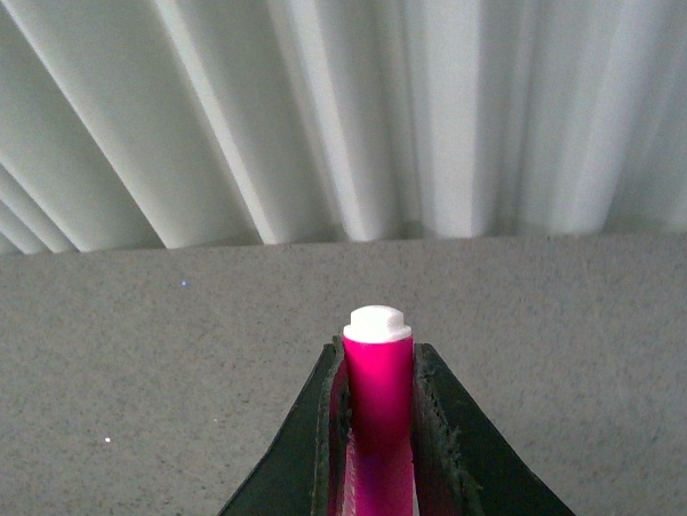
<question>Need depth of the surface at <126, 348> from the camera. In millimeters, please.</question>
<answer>485 millimeters.</answer>
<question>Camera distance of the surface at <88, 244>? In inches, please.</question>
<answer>23.6 inches.</answer>
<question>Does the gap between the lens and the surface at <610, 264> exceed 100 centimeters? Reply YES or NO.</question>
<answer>NO.</answer>
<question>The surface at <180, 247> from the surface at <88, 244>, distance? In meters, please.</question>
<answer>0.131 meters.</answer>
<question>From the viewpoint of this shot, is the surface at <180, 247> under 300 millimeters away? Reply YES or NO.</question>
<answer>NO.</answer>
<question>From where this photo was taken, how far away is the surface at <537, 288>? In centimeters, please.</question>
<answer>43.9 centimeters.</answer>
